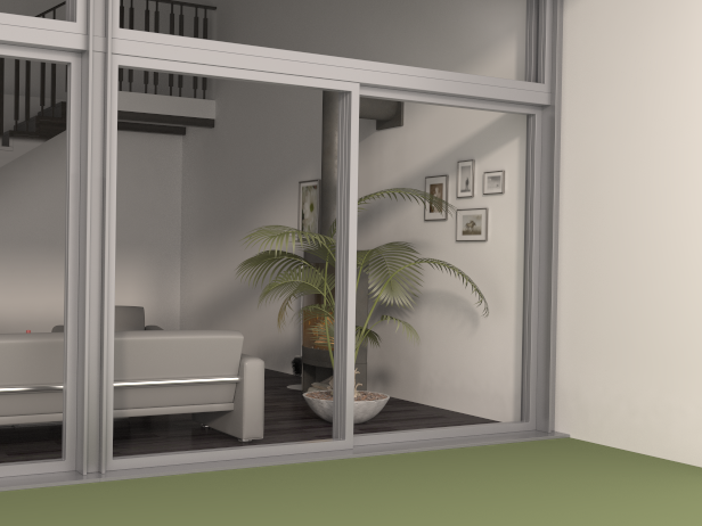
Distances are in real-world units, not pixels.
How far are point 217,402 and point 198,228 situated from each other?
6.12 meters

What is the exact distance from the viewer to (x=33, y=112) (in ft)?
38.2

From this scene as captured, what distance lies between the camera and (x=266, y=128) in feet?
35.0

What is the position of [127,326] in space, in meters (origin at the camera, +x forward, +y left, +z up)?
(8.77, 1.96, -0.55)

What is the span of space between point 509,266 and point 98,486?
3524 mm

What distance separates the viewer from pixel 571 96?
683cm

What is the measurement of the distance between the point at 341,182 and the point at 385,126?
8.75 ft

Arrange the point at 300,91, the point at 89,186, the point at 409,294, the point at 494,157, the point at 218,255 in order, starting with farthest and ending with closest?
1. the point at 218,255
2. the point at 300,91
3. the point at 409,294
4. the point at 494,157
5. the point at 89,186

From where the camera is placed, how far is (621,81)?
646cm

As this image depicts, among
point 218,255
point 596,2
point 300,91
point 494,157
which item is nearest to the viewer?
point 596,2

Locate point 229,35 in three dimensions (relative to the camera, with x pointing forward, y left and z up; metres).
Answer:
(11.47, 1.38, 2.59)

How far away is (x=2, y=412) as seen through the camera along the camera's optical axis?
556cm

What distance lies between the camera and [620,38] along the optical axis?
6469mm

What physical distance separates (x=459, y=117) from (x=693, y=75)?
7.19 ft

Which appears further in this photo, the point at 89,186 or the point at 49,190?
the point at 49,190

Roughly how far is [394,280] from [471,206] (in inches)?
34.6

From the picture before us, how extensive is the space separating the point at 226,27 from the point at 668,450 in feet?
24.4

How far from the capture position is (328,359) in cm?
812

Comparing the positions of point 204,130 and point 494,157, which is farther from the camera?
point 204,130

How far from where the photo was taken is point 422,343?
8.23 metres

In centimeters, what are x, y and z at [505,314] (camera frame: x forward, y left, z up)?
(736, -111, -38)

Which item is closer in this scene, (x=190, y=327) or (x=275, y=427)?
(x=275, y=427)

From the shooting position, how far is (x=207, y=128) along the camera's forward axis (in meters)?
11.8
